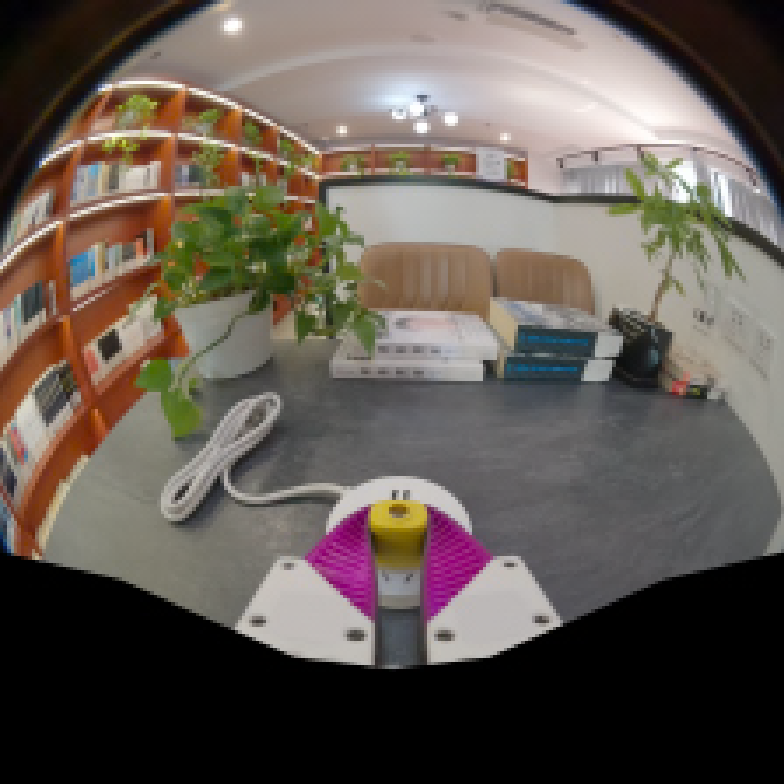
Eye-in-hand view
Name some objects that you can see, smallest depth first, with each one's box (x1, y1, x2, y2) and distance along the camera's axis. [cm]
potted green leafy plant: [136, 186, 382, 438], 30.7 cm
blue and black book: [490, 298, 623, 360], 38.2 cm
white book: [329, 340, 483, 382], 42.1 cm
white book: [343, 312, 500, 360], 43.9 cm
brown leather chair: [357, 242, 494, 318], 85.4 cm
brown leather chair: [494, 248, 595, 315], 91.9 cm
potted green leafy plant: [441, 154, 462, 175], 357.0 cm
potted green leafy plant: [388, 150, 410, 175], 360.8 cm
potted green leafy plant: [340, 154, 368, 175], 362.8 cm

